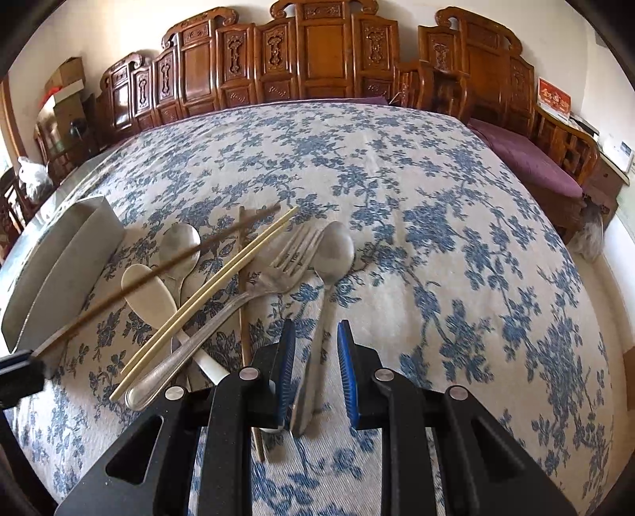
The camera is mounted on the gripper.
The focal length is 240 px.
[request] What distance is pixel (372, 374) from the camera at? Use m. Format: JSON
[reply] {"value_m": 0.080}
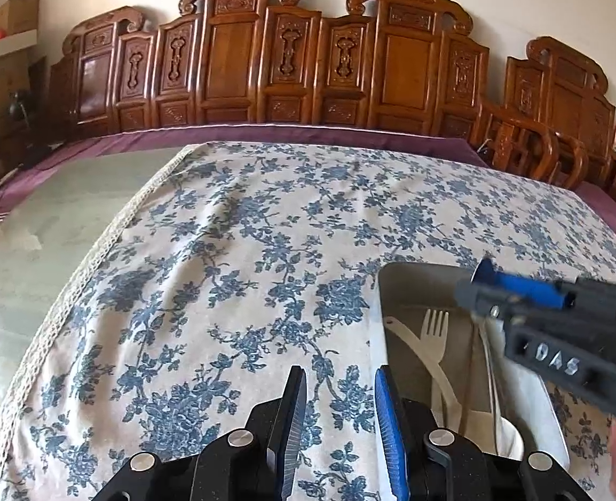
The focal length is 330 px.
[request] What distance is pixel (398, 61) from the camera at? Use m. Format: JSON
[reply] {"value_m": 1.134}
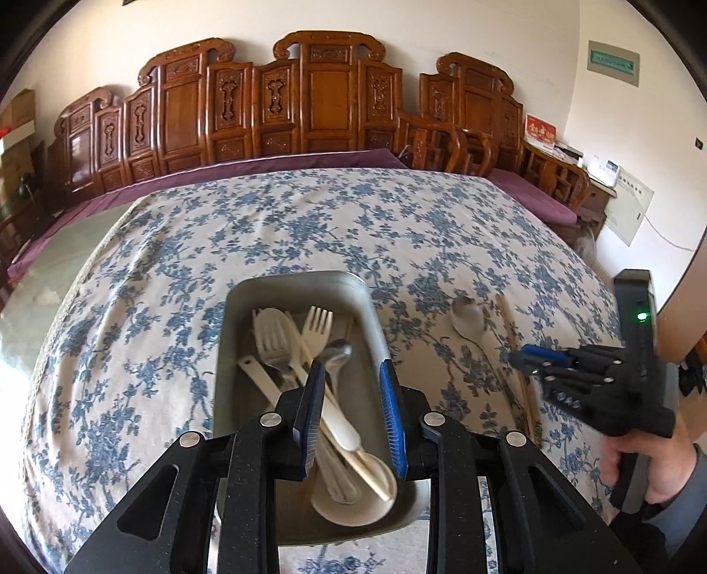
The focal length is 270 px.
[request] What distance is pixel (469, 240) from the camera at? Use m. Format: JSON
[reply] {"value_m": 0.412}
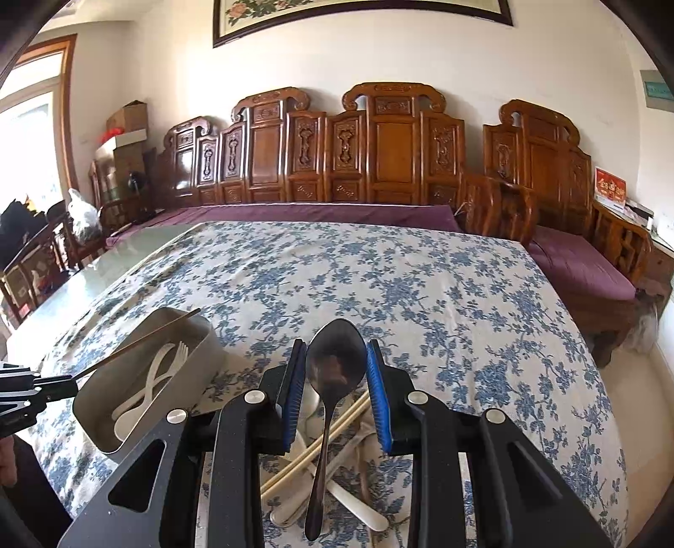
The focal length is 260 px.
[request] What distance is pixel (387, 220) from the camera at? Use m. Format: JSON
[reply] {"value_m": 0.992}
